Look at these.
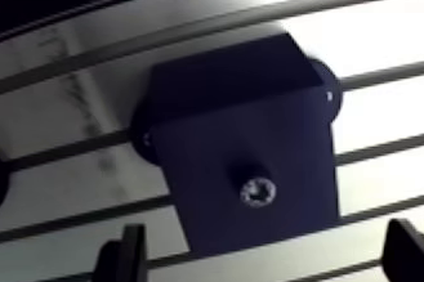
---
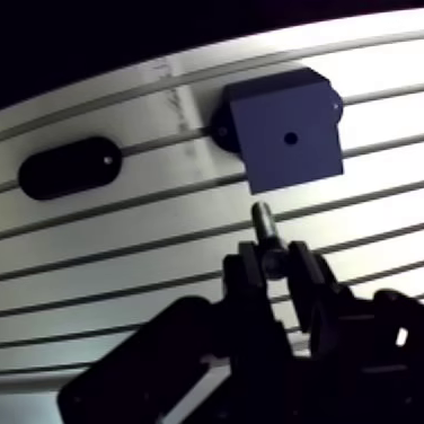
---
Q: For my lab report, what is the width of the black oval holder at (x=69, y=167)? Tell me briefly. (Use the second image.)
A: I'd put it at 4.6cm.
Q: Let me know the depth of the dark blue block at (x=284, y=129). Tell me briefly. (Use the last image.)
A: Around 30.2cm.
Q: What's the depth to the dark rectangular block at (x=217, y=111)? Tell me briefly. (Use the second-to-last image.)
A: Depth: 19.6cm.
